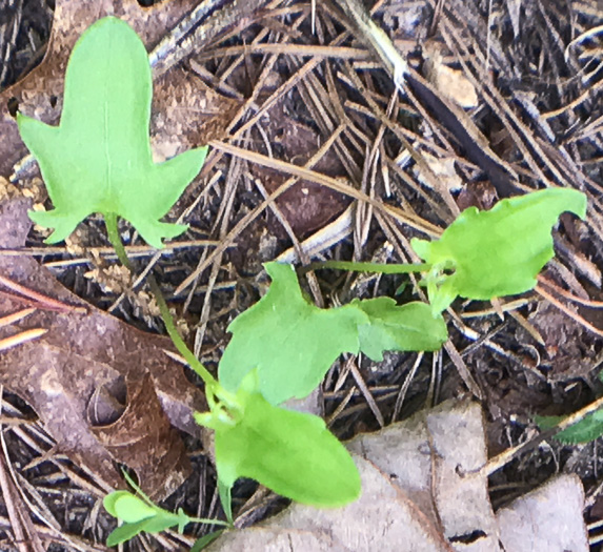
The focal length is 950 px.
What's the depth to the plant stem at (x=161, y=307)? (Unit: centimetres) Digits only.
17.8
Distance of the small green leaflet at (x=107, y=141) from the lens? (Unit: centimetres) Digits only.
16.4
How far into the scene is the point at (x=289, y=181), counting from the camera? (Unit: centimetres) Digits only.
18.6
